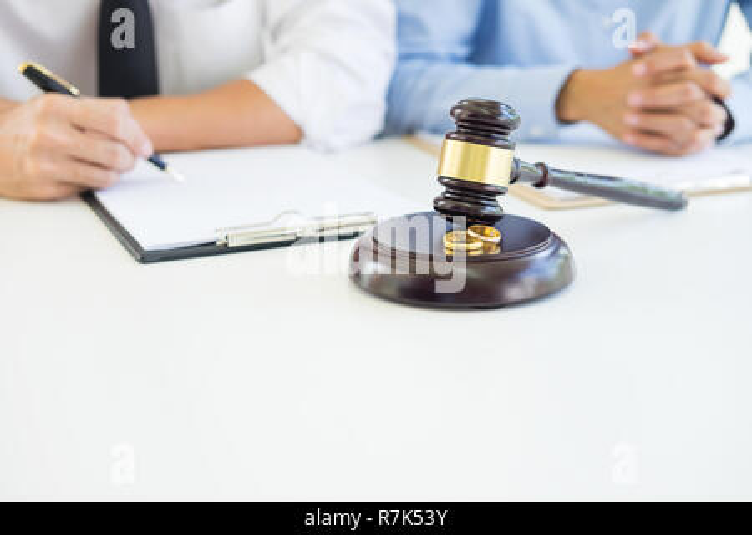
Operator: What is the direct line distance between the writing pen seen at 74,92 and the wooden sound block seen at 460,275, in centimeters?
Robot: The distance is about 38.8 centimeters.
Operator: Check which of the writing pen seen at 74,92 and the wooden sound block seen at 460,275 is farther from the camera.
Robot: It would be the writing pen.
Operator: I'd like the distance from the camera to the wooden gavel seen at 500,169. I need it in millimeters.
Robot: Close to 683 millimeters.
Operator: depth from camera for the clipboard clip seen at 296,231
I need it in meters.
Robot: Maybe 0.786 meters.
